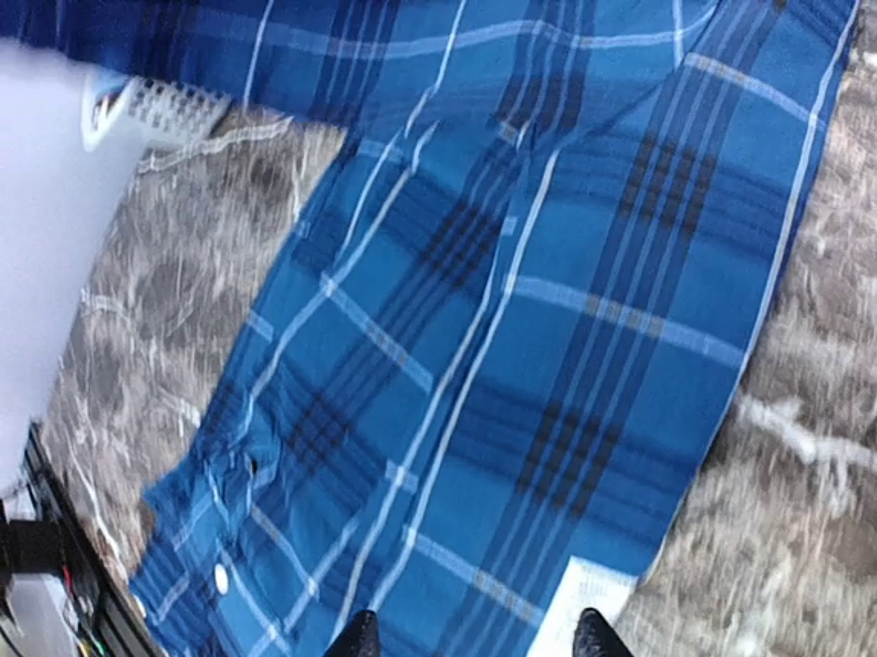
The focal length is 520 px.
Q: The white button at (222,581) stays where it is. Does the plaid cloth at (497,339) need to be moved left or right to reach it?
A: left
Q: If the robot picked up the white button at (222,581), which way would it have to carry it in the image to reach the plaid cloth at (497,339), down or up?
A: up
